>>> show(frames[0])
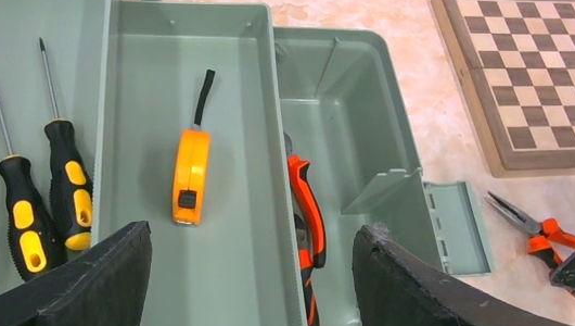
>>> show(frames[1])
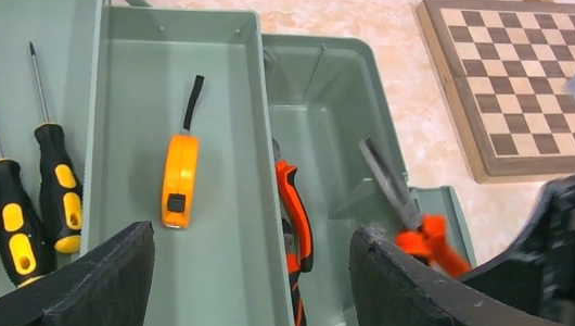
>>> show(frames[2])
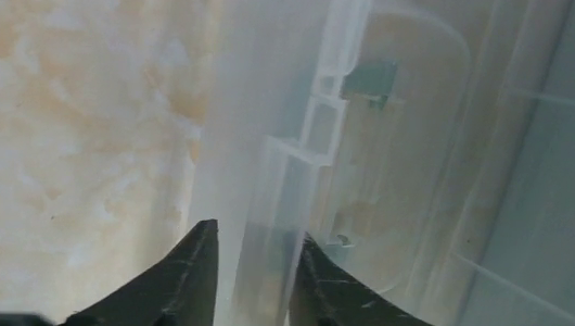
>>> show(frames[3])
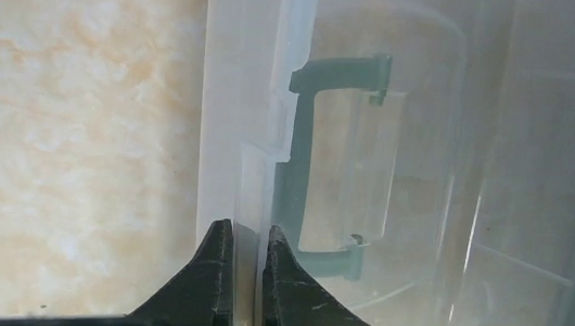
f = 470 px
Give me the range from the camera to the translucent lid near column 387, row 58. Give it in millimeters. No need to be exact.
306
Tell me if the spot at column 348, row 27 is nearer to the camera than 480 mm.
yes
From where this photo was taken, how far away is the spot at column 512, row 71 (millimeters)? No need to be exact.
318
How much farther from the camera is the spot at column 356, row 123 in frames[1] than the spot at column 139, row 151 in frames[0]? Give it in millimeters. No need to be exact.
157
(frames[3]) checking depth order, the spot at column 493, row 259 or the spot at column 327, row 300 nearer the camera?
spot at column 327, row 300
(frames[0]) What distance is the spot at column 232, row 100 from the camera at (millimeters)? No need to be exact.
403
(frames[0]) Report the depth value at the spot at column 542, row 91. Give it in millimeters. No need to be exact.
633
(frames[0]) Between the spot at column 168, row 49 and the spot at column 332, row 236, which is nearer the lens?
spot at column 168, row 49
